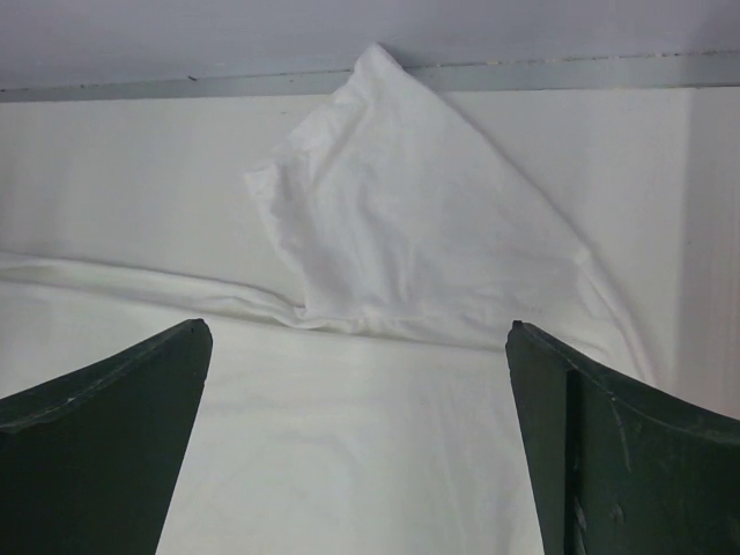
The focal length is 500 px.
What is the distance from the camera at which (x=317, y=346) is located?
1.104 ft

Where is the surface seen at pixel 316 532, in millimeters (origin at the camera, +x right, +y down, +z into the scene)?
(-35, 165, 320)

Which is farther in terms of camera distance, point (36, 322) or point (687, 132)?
point (36, 322)

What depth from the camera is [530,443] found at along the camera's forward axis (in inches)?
4.85

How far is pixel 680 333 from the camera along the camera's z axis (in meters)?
0.275

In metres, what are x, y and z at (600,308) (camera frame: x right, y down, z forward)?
(0.135, 0.018, 0.289)

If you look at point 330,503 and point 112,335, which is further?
point 112,335

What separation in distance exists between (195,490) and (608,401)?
33.7cm

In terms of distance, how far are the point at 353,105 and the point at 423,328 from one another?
0.543 feet

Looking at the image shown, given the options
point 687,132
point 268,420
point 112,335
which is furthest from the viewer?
point 112,335

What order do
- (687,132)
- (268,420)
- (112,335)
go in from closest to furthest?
1. (687,132)
2. (268,420)
3. (112,335)

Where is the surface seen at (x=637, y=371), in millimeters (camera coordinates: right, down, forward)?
(151, 53, 278)

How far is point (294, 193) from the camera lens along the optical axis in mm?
360

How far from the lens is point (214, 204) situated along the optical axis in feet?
1.246

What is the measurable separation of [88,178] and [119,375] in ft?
1.272

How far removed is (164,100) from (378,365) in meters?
0.284

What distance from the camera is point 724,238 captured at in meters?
0.275

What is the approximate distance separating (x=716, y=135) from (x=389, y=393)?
0.248 metres

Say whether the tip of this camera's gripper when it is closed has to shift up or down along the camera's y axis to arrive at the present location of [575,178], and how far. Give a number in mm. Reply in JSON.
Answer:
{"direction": "up", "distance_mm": 78}

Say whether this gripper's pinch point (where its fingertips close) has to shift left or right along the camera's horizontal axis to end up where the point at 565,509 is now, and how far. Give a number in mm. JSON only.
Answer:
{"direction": "right", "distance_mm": 45}

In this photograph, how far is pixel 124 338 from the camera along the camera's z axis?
15.18 inches

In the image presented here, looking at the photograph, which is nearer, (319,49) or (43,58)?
(319,49)

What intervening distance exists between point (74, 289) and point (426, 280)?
29.2 cm

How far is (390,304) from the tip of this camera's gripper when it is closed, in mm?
176

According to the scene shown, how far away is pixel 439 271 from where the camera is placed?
0.319m

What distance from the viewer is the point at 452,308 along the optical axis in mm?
314

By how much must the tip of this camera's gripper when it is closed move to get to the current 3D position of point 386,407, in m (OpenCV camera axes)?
(0.016, 0.066, 0.168)
